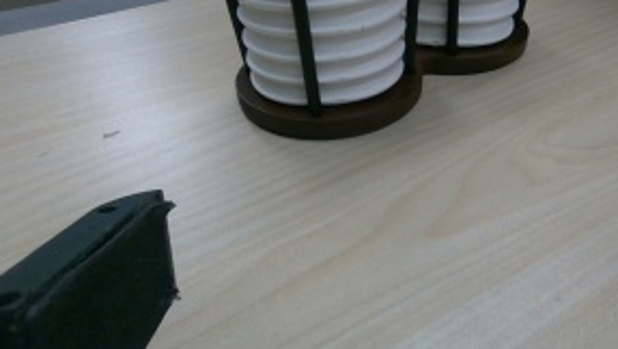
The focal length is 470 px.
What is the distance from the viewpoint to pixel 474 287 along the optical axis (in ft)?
0.510

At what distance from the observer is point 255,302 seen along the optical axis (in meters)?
0.162

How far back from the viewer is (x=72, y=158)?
0.240 metres

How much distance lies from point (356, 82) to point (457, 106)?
61 millimetres

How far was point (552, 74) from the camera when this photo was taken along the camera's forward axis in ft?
0.866

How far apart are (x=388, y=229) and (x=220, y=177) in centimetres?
8.1

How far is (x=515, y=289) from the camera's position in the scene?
0.153m

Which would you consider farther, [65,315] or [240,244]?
[240,244]

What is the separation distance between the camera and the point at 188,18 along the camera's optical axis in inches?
15.06

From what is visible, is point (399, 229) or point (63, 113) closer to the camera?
point (399, 229)

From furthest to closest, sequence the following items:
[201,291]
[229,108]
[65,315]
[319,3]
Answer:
[229,108]
[319,3]
[201,291]
[65,315]

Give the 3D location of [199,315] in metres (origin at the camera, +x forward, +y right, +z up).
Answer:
(0.160, -0.036, -0.047)

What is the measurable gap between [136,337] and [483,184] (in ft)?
0.513

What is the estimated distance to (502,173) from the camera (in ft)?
0.657

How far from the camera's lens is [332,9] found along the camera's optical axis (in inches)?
7.88

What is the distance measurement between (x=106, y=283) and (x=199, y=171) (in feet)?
0.496

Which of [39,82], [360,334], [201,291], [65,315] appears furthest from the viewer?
[39,82]

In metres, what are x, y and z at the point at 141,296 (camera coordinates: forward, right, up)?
(0.082, -0.028, -0.020)

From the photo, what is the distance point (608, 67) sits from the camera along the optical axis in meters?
0.264

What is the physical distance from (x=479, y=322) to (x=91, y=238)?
0.389 ft

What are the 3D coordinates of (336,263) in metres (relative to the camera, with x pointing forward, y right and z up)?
(0.171, 0.011, -0.033)

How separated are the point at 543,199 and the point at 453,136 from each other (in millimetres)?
56

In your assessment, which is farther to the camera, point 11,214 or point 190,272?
point 11,214
